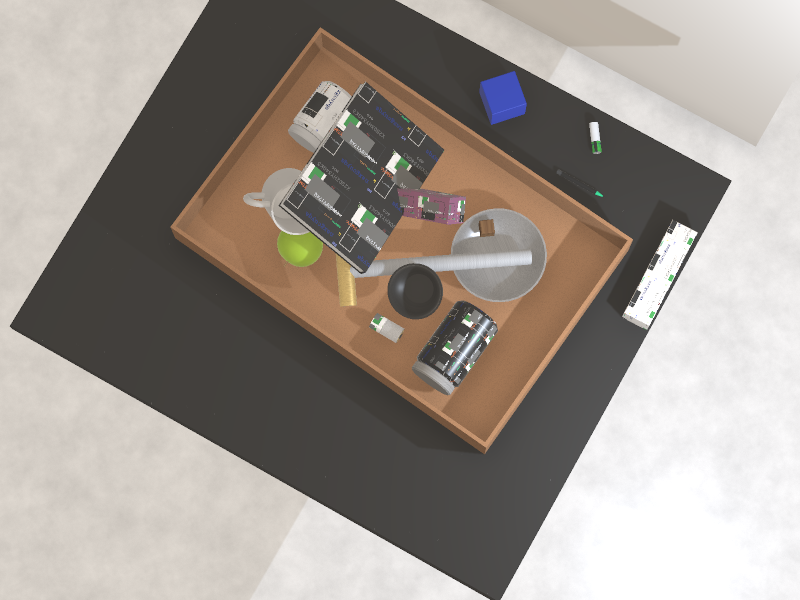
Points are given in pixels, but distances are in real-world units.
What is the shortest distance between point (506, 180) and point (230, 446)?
2.002 ft

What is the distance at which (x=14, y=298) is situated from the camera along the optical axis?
4.088 m

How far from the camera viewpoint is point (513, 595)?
3972 mm

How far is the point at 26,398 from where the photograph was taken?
4.050 m

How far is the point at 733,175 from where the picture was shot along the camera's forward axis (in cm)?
413.2

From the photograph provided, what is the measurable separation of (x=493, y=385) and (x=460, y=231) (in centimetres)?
24.8

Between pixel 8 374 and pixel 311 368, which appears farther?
pixel 8 374

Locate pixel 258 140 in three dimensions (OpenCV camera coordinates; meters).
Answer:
(-0.227, -0.256, 3.501)

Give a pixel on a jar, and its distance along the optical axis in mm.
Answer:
(455, 347), 3350 mm

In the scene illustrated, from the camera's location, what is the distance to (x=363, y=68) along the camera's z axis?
349.1 cm

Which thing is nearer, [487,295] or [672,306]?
[487,295]

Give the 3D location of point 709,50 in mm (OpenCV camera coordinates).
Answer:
(542, -437, 3816)

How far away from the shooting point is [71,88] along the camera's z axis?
13.687ft

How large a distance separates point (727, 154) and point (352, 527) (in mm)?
1002

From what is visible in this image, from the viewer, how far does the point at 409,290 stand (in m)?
3.397

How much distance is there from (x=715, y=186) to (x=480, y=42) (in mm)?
845

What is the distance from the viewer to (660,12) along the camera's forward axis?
377.4 cm

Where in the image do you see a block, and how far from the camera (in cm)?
(486,228), 342.8 cm

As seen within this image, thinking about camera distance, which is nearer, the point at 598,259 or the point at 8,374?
the point at 598,259
